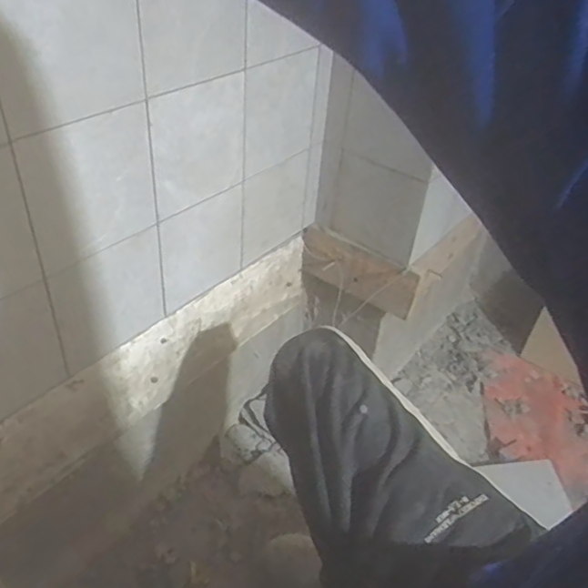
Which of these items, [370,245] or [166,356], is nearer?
[166,356]

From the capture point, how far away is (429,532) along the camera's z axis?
0.57 m

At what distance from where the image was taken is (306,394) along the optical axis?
0.64 metres

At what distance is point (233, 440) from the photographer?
1031 mm

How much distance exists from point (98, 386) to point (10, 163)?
313 millimetres

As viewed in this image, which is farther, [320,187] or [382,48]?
[320,187]

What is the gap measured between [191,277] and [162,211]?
0.405ft

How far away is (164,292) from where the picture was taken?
732mm

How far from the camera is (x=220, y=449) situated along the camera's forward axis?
1.02m

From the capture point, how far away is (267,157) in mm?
765

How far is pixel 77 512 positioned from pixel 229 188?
0.55 m

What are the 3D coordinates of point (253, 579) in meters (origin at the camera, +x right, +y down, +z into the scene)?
(-0.060, 0.420, 0.844)

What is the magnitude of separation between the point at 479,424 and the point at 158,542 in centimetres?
61.9

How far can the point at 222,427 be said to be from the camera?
1021 mm

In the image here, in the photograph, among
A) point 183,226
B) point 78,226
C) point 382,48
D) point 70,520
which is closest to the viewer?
point 382,48

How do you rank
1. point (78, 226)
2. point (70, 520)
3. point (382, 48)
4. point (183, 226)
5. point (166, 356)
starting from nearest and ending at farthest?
point (382, 48) < point (78, 226) < point (183, 226) < point (166, 356) < point (70, 520)

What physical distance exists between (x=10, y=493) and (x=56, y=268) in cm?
28.4

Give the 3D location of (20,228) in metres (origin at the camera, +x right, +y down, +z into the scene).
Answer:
(-0.254, -0.061, 0.532)

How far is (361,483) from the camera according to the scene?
0.60 m

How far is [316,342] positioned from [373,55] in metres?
0.51

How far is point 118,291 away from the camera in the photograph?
26.49 inches

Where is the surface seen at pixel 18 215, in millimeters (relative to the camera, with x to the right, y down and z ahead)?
(-251, -72, 523)

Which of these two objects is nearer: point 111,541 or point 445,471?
point 445,471
